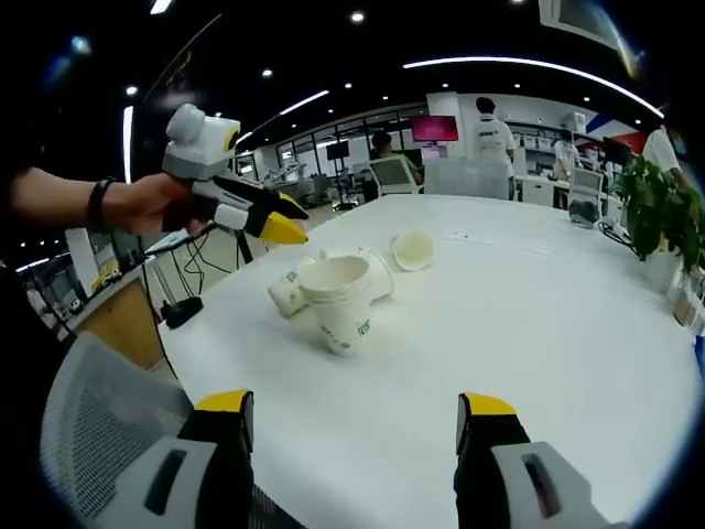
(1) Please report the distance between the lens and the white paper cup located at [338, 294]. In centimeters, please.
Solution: 21.1 centimetres
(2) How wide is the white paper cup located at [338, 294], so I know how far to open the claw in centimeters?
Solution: 5.8 centimetres
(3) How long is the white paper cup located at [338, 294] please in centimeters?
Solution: 11.1 centimetres
